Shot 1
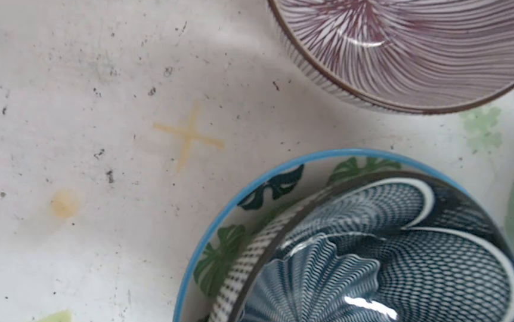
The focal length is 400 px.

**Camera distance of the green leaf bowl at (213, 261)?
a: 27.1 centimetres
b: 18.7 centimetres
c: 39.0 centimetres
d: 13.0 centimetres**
d: 13.0 centimetres

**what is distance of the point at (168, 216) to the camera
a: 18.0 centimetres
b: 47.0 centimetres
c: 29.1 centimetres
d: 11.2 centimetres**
a: 18.0 centimetres

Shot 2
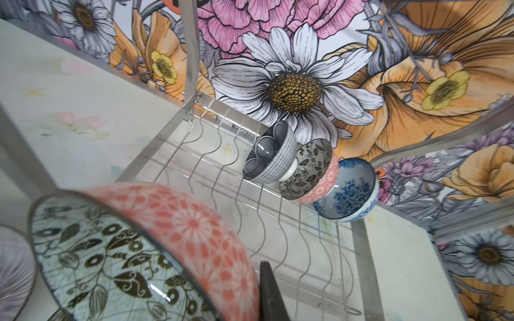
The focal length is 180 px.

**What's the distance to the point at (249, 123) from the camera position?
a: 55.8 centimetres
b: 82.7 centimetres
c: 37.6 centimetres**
c: 37.6 centimetres

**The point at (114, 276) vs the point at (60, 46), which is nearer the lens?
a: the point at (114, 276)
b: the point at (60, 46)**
a: the point at (114, 276)

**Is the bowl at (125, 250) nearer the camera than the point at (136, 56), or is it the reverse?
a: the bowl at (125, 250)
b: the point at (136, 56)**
a: the bowl at (125, 250)

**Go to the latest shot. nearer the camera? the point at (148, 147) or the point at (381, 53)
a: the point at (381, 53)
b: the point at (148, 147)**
b: the point at (148, 147)

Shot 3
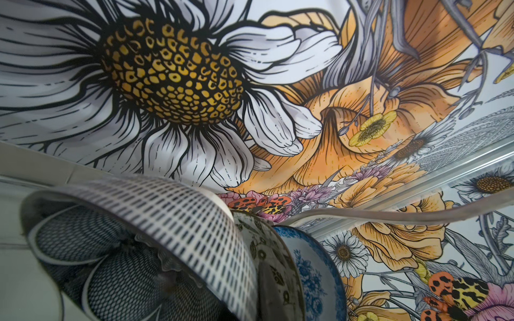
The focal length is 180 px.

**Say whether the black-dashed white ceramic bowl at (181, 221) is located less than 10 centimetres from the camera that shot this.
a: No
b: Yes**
b: Yes

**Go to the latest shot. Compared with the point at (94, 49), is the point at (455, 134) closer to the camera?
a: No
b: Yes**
a: No

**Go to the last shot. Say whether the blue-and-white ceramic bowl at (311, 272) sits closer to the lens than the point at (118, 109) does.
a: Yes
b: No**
b: No

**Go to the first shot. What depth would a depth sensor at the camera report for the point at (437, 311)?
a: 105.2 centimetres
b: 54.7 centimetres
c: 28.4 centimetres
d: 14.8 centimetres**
d: 14.8 centimetres

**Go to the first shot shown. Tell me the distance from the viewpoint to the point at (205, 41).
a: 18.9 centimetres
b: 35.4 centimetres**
a: 18.9 centimetres

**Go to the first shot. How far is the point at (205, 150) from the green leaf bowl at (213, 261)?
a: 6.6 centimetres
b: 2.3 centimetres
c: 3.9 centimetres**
a: 6.6 centimetres

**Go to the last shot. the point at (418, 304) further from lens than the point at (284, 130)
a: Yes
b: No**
a: Yes

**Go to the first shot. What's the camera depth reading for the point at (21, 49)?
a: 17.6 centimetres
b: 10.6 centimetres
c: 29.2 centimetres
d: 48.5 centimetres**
a: 17.6 centimetres

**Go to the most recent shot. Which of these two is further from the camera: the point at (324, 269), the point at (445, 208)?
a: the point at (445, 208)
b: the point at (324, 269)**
a: the point at (445, 208)

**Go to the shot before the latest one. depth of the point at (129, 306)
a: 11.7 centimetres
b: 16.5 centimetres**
a: 11.7 centimetres

